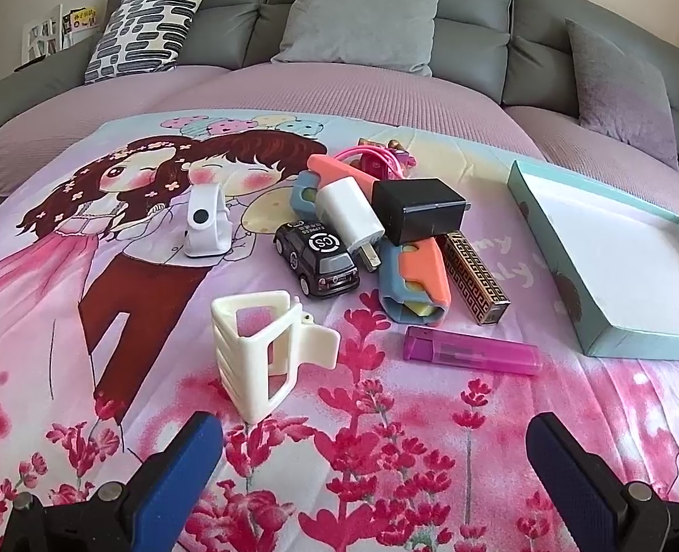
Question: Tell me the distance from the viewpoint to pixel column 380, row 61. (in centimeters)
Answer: ~77.6 cm.

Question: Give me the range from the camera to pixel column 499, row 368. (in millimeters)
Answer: ~176 mm.

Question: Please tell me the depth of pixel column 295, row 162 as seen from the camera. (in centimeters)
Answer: ~33.5 cm.

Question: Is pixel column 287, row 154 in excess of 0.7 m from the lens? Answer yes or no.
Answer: No.

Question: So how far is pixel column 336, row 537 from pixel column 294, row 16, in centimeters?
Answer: ~104.1 cm.

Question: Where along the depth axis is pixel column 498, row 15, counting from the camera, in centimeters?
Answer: ~83.2 cm.

